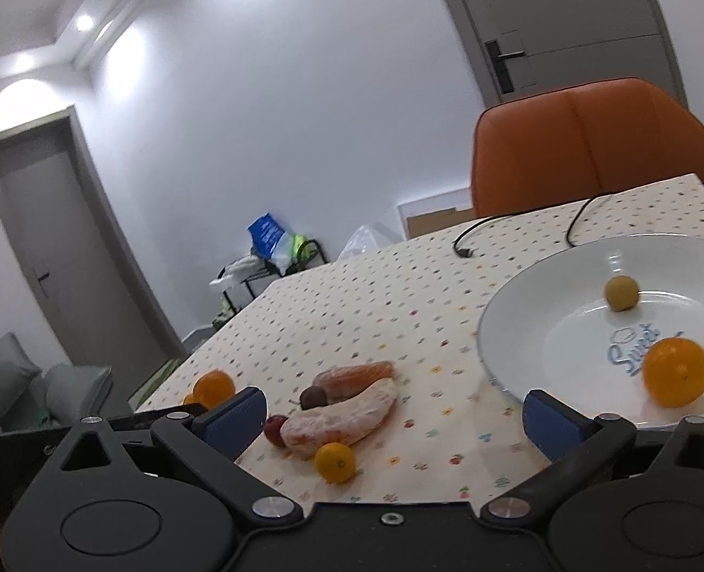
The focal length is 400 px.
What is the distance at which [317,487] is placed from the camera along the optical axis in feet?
0.750

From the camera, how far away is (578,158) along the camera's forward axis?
0.582 meters

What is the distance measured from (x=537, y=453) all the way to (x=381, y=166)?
1.729 metres

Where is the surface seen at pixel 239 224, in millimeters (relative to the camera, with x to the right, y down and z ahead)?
(-655, -353, 2259)

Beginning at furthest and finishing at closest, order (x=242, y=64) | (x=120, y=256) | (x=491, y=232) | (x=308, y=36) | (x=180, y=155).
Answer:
(x=120, y=256) > (x=180, y=155) > (x=242, y=64) > (x=308, y=36) > (x=491, y=232)

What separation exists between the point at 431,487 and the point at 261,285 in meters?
2.203

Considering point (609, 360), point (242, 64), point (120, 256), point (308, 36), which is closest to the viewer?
point (609, 360)

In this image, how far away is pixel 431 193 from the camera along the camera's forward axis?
69.42 inches

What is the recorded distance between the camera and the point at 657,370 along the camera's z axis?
5.93 inches

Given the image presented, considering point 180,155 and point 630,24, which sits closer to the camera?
point 630,24

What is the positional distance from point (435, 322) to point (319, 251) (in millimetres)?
1766

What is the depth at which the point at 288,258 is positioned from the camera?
200.1 centimetres

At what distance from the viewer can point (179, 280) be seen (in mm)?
2705

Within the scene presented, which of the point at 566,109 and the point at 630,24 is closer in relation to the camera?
the point at 566,109

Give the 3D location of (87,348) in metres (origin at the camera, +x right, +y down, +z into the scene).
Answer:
(-1.759, 0.395, 2.222)

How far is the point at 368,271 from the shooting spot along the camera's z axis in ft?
1.811

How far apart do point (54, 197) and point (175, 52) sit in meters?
1.265

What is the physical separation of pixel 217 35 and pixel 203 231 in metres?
1.189

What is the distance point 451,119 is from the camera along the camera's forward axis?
5.169 feet

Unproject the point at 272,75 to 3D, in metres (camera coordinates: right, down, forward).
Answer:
(-0.410, -1.033, 1.768)

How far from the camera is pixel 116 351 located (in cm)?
241.3

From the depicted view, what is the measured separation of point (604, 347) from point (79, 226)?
2.972 meters

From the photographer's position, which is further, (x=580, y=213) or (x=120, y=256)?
(x=120, y=256)
